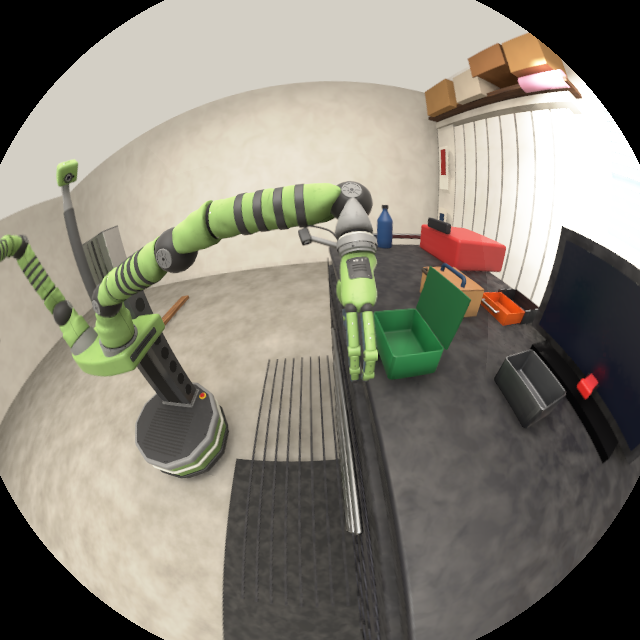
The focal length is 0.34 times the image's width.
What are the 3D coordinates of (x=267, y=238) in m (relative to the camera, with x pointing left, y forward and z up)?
(0.900, 3.423, 1.397)

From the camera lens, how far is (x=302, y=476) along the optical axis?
36.40 inches

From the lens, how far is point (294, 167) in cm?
277.2

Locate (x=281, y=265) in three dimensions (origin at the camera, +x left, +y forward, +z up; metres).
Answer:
(0.689, 3.713, 0.975)

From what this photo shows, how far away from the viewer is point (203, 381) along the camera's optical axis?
1.547 meters

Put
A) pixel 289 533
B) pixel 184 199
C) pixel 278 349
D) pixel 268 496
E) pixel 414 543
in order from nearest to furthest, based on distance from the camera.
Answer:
pixel 414 543
pixel 289 533
pixel 268 496
pixel 278 349
pixel 184 199

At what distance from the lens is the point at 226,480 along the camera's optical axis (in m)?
0.896

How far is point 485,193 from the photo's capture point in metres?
1.670

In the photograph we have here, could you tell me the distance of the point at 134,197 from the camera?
2607 millimetres

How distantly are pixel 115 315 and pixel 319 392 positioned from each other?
127.6cm

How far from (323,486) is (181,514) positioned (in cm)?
85.6

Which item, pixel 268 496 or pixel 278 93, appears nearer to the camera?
pixel 268 496

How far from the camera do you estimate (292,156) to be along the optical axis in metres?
2.663

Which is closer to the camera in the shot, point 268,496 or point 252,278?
point 268,496

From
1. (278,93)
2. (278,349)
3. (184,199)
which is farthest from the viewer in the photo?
(184,199)

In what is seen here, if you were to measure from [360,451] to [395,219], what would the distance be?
3.744 meters

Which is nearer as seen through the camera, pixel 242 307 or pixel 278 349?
pixel 278 349

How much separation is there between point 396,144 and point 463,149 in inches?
47.58

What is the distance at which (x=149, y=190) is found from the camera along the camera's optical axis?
2612 millimetres

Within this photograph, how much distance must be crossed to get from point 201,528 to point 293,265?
3.670 m

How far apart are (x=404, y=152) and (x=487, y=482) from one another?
4037 mm

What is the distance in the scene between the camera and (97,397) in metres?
1.269

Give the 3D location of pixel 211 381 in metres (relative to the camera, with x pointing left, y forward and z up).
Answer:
(0.885, 1.548, -0.502)
